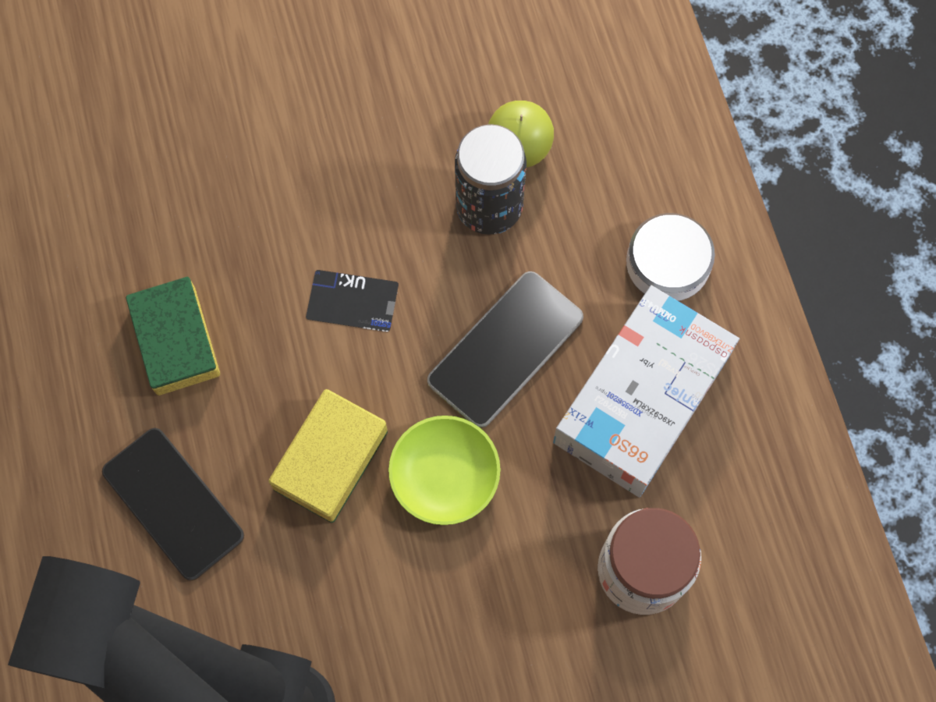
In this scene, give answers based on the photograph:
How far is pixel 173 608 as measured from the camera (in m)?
1.33

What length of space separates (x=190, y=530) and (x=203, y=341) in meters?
0.18

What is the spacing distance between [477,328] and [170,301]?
0.30 m

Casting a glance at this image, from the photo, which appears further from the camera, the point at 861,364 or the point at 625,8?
the point at 861,364

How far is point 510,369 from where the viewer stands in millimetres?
1392

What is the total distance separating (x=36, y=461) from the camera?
1374 mm

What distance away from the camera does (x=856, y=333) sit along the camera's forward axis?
7.258ft

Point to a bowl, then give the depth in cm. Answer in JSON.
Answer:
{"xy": [444, 469], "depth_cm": 136.6}

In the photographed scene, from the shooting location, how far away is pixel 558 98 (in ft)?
4.89

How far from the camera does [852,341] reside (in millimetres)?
2208

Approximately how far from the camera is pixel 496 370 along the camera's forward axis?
139.2 centimetres

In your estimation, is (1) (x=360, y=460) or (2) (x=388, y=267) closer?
(1) (x=360, y=460)

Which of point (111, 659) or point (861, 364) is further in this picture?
point (861, 364)

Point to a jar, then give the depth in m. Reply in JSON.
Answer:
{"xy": [649, 561], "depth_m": 1.241}

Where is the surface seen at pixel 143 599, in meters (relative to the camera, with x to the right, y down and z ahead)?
(-0.306, 0.234, 1.333)

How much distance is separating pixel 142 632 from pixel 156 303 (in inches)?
24.62

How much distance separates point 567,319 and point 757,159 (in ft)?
3.31

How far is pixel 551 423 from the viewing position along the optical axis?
138.4 cm

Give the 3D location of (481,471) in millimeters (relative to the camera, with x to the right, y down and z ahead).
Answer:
(13, 116, 1363)
